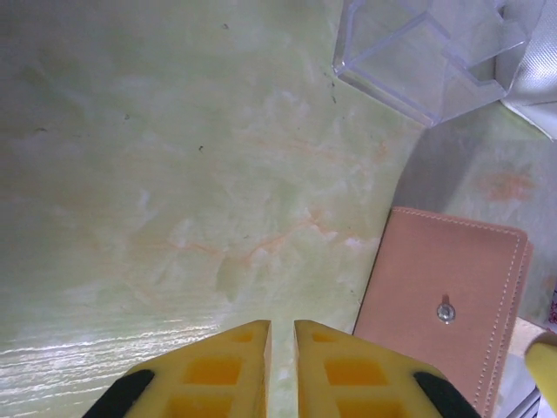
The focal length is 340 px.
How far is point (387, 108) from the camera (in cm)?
20.4
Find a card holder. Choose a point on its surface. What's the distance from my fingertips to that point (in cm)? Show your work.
Where the fingertips would meet: at (282, 315), depth ≈ 9.5 cm
Card holder: at (439, 304), depth ≈ 17.9 cm
Forward = object depth − fingertip depth = 17.9 − 9.5 = 8.4 cm
Right of the fingertips ≈ 8.4 cm
Down from the fingertips ≈ 2.0 cm
Total distance = √(forward² + right² + down²) = √(8.4² + 8.4² + 2.0²) = 12.0 cm
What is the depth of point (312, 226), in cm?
17.8
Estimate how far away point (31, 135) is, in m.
0.098
